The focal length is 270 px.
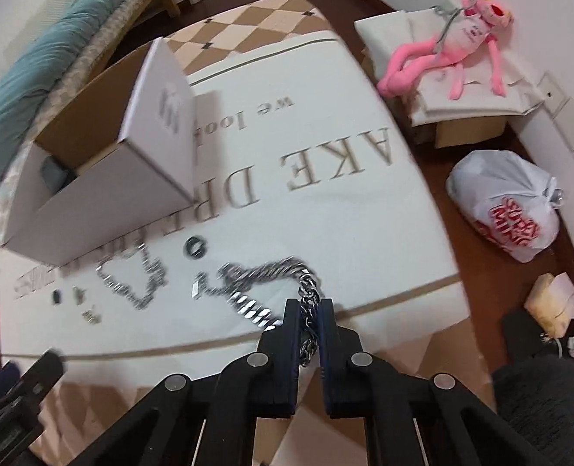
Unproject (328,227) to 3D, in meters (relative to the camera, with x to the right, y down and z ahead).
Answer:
(0.022, -0.003, 0.143)

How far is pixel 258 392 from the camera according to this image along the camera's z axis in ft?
0.220

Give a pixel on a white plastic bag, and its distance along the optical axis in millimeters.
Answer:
[506, 208], 376 millimeters

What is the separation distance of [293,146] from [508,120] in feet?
2.361

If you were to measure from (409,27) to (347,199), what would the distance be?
28.44 inches

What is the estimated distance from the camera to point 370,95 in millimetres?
169

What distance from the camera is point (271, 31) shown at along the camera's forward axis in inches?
8.95

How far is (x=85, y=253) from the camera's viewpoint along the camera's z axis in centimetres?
18.3

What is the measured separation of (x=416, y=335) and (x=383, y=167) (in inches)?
3.77

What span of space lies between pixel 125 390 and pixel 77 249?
0.118 metres

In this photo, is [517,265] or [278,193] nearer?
[278,193]

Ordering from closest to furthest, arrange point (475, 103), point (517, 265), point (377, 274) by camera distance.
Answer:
point (377, 274), point (475, 103), point (517, 265)

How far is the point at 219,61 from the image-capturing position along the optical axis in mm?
224

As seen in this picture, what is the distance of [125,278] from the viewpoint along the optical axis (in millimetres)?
164

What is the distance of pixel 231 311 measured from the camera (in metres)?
0.140

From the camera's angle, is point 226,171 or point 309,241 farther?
point 226,171

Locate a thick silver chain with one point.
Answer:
(263, 276)

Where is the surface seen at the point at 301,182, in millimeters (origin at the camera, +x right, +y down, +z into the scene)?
(8, -30, 156)

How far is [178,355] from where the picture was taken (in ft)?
0.452

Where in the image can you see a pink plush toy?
[454,48]
